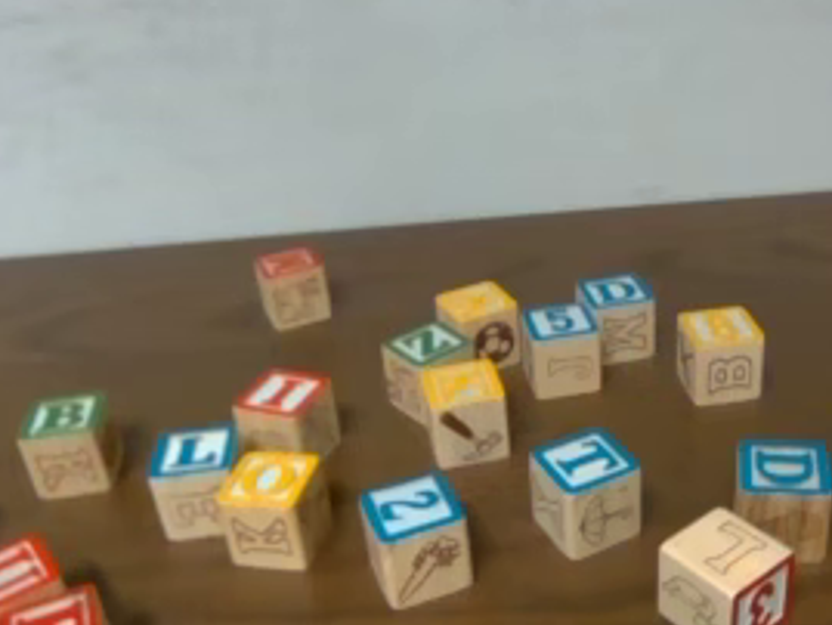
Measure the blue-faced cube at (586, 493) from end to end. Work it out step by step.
True span ≈ 4.1 cm
Edge pixels: (568, 437), (605, 549)
Apparent span = sqrt((605 - 568)^2 + (549 - 437)^2) = 118 px
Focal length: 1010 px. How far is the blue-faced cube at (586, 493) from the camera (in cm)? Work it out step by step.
Depth = focal length * true span / apparent span = 1010 * 4.1 / 118 = 35.1 cm
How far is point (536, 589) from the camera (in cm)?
34.3
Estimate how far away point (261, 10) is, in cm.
55.4
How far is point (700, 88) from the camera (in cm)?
59.1
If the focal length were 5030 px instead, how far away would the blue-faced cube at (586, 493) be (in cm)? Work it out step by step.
Depth = focal length * true span / apparent span = 5030 * 4.1 / 118 = 174.8 cm
